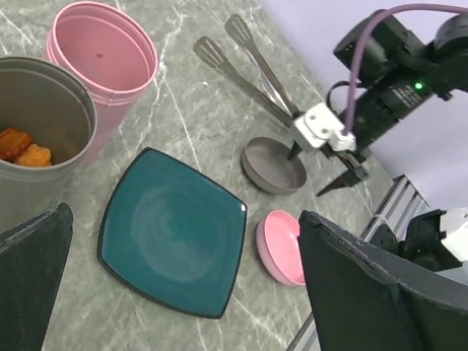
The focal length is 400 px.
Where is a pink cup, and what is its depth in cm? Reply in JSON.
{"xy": [95, 42], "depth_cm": 43.9}
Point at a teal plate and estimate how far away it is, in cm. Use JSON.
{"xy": [173, 229], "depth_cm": 49.4}
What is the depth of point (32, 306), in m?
0.117
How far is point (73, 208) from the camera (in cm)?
45.3
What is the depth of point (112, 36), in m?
0.429
